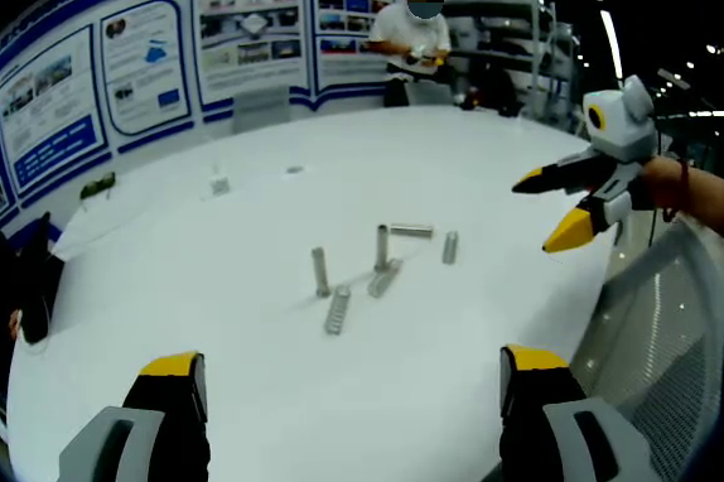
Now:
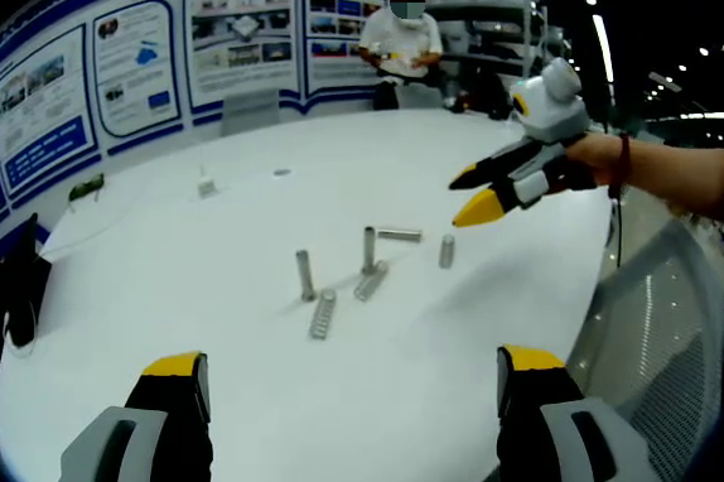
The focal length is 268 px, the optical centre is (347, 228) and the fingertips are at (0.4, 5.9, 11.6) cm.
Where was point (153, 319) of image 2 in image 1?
[162, 317]
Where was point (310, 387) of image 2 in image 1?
[323, 382]
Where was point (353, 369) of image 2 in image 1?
[366, 363]
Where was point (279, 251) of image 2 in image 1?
[292, 250]
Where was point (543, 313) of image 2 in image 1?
[547, 311]
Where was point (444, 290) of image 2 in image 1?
[454, 287]
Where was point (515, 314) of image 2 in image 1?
[520, 311]
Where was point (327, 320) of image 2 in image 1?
[342, 316]
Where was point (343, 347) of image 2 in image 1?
[356, 343]
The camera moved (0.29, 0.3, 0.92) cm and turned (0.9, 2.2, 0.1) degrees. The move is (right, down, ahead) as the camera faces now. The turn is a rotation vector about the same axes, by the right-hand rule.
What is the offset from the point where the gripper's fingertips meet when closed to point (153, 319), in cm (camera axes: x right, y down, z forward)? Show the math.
In image 1: (162, 317)
Lens distortion: too large to triangulate
Depth ≈ 23.5 cm
Right of the camera ≈ -22.3 cm
Down from the camera ≈ 10.5 cm
From the fingertips = (right, down, depth) − fingertips = (-22.3, 10.5, 23.5) − (0.4, 5.9, 11.6) = (-22.7, 4.6, 11.9) cm
Would closing now pinch that exact spot? no
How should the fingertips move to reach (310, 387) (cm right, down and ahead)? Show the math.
In image 1: (323, 382)
Lens distortion: too large to triangulate
Depth ≈ 18.9 cm
Right of the camera ≈ -3.0 cm
Down from the camera ≈ 13.0 cm
From the fingertips = (right, down, depth) − fingertips = (-3.0, 13.0, 18.9) − (0.4, 5.9, 11.6) = (-3.4, 7.1, 7.3) cm
Would closing now pinch that exact spot? no
